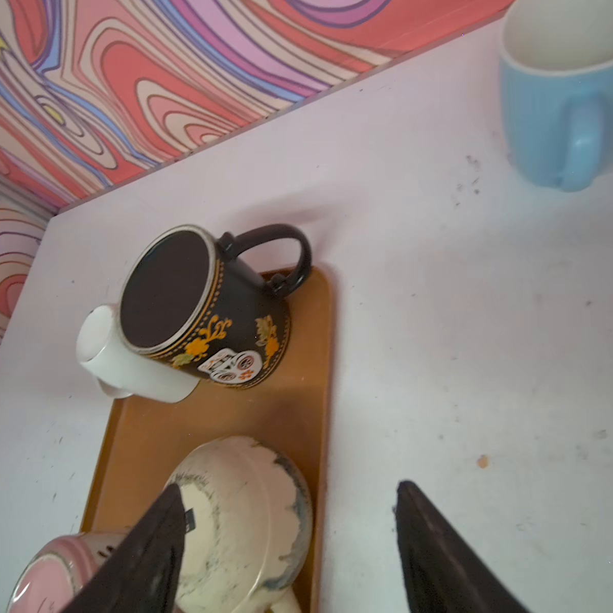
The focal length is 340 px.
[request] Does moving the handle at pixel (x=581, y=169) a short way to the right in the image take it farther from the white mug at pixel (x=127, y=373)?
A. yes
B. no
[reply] A
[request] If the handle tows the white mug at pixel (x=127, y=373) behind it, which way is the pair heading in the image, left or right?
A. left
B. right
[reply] B
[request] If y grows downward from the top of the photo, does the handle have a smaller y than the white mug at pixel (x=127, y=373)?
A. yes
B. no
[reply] A
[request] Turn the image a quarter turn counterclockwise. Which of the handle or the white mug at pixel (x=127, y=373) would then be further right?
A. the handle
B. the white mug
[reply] B
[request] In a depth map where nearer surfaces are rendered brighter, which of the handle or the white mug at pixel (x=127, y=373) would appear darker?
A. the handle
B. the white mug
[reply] B
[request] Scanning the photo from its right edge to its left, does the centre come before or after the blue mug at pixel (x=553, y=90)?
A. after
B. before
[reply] A
